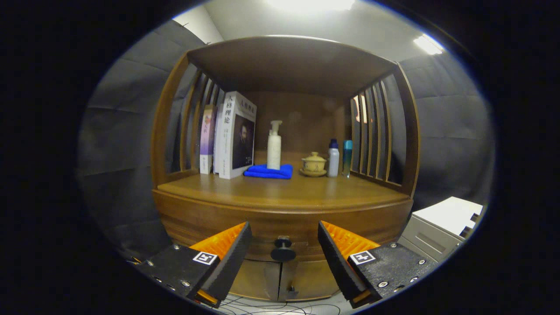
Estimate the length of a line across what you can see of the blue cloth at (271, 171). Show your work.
Physical size: about 13.8 cm
Edge pixels: (245, 171), (292, 172)
Apparent size = sqrt((292 - 245)^2 + (172 - 171)^2) = 47 px
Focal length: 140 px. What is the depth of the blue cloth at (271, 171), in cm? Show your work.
Distance = focal length * physical size / apparent size = 140 * 13.8 / 47 = 41.1 cm
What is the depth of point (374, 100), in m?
0.341
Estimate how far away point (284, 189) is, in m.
0.295
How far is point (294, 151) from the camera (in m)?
0.553
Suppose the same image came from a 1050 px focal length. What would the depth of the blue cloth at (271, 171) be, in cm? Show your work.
Distance = focal length * physical size / apparent size = 1050 * 13.8 / 47 = 308.3 cm
